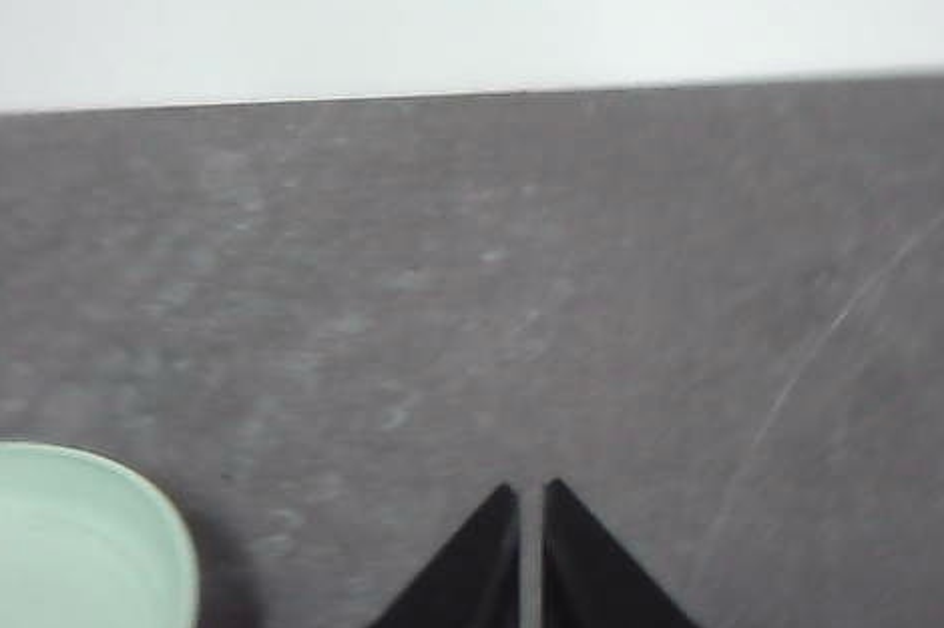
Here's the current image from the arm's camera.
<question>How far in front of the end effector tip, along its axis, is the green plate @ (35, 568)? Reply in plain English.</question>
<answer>14 cm more.</answer>
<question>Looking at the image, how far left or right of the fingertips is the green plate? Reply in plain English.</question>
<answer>From here, 16 cm to the left.</answer>
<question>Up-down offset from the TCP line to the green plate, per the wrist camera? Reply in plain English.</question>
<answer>Offset is 12 cm down.</answer>
